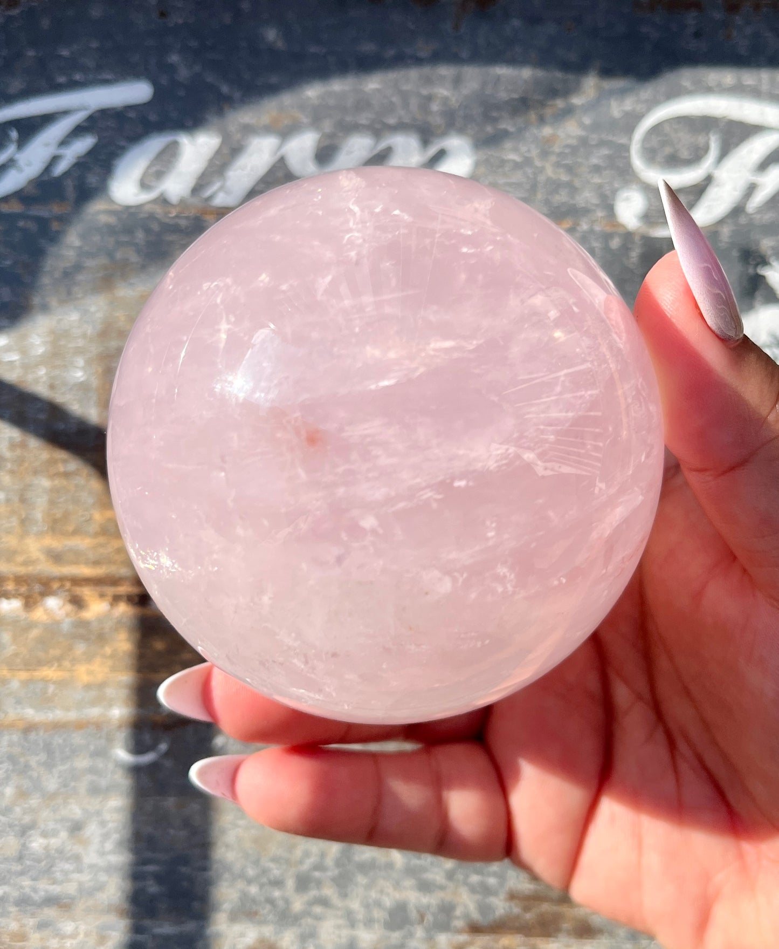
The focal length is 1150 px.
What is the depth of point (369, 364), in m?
0.181
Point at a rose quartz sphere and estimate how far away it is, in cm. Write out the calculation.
Pixel: (385, 444)
Edge pixels: (135, 326), (636, 562)
Size in the image = sqrt((636 - 135)^2 + (562 - 326)^2) = 554 px
True size: about 9.0 cm
Depth = focal length * true size / size in the image = 1150 * 9.0 / 554 = 18.7 cm
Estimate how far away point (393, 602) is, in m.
0.184
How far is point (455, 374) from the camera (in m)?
0.181
